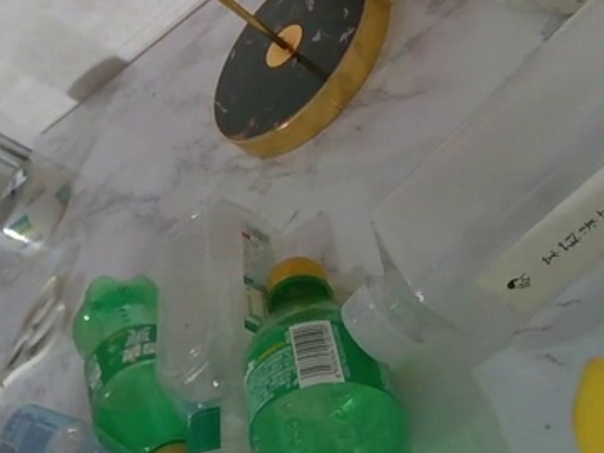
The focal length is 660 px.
Would the gripper have to move left or right to meet the frosted white-labelled bottle at (583, 180)? Tell me briefly.
Right, judging by the image.
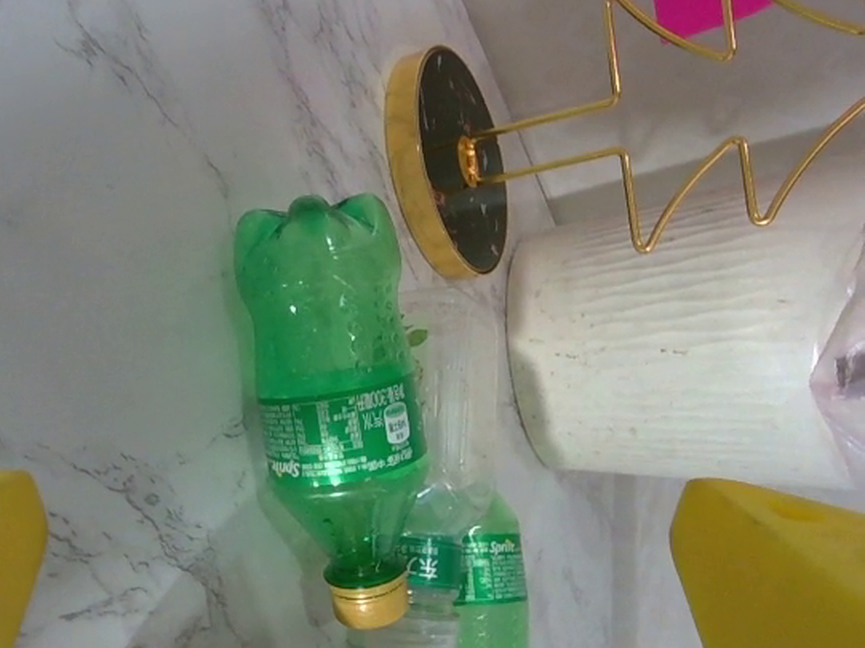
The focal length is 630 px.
Would the gripper have to move left or right to meet the green bottle at (323, 365)? Tell me briefly.
Left, judging by the image.
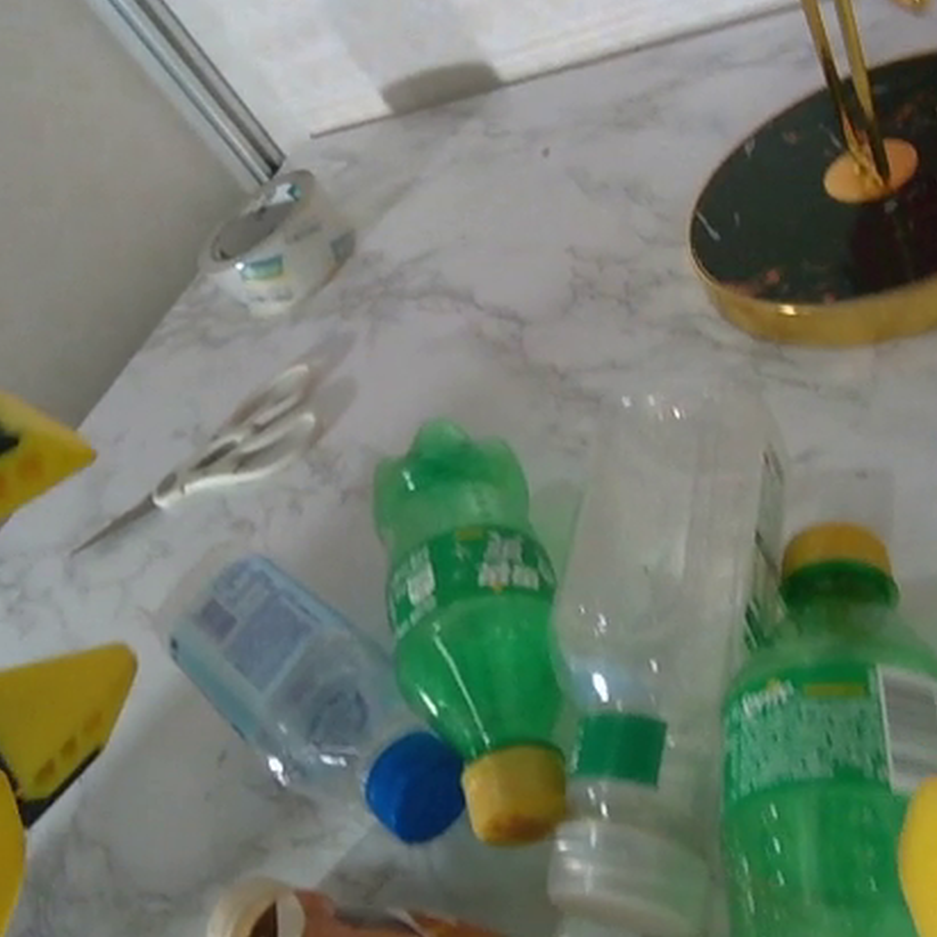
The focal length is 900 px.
Would the gripper have to move left or right to meet the green cap at (618, 748)? Tell me briefly.
Right, judging by the image.
